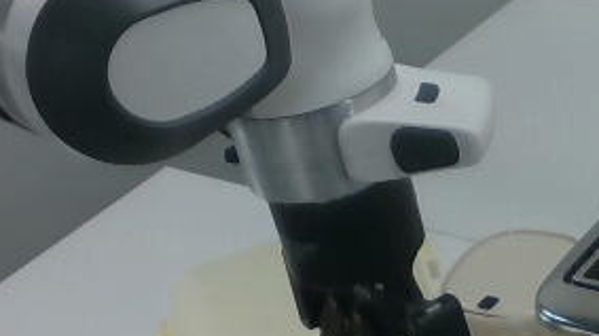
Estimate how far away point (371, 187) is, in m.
0.657
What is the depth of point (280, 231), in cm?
66.0
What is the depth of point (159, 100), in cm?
53.3
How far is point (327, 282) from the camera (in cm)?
65.3
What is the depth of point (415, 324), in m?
0.639
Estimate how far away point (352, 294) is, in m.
0.690
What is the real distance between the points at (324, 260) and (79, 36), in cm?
18.1
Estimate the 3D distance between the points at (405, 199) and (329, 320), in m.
0.103
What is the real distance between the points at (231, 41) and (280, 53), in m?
0.030
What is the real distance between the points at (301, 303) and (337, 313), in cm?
6.1
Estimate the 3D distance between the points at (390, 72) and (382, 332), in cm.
14.0
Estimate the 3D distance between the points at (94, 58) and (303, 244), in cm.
16.5
